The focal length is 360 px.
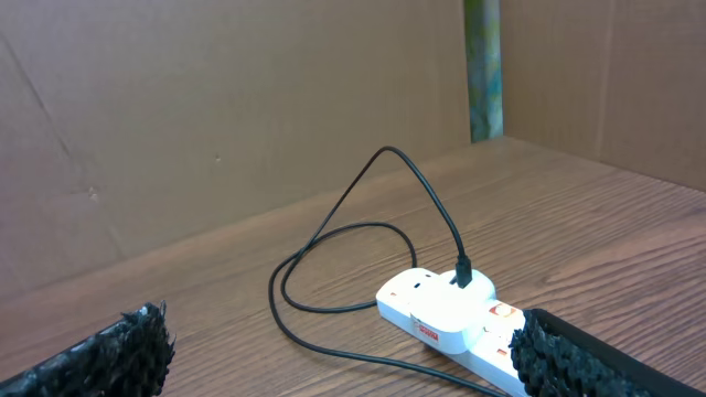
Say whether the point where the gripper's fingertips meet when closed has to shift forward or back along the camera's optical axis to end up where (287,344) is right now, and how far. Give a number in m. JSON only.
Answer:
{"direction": "forward", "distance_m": 0.251}

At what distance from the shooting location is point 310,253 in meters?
0.484

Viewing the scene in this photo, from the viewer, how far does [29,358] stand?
40.8 cm

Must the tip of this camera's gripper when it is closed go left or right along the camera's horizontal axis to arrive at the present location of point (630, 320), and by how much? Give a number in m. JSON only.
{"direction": "right", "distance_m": 0.230}

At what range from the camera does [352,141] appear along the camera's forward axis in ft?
2.104

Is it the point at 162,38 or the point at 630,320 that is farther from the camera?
the point at 162,38

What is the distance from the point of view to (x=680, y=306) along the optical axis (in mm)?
292

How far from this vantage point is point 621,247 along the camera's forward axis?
0.366 metres

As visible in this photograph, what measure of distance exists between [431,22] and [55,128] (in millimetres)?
602

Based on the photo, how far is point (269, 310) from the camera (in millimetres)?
395

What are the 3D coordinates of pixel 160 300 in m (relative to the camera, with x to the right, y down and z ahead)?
(-0.243, 0.133, 0.456)

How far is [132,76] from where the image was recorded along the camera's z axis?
1.657 feet

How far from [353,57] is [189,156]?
0.310 metres

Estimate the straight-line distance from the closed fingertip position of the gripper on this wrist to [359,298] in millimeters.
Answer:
297

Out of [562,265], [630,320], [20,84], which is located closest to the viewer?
[630,320]

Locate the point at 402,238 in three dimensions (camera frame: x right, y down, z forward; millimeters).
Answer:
(69, 55, 469)

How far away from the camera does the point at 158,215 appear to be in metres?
0.578

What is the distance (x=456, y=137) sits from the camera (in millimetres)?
706

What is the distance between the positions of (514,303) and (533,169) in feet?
1.011

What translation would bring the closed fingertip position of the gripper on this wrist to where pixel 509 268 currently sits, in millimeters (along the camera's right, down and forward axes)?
(168, 41, 280)

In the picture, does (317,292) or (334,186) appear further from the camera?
(334,186)

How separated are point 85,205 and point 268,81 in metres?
0.339

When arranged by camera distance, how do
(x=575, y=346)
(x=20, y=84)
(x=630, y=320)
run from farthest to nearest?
(x=20, y=84) → (x=630, y=320) → (x=575, y=346)

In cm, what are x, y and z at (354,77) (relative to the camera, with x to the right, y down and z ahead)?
(0.8, -20.1, 60.3)

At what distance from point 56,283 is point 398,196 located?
558 millimetres

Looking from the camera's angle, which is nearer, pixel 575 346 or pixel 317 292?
pixel 575 346

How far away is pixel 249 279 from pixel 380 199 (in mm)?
241
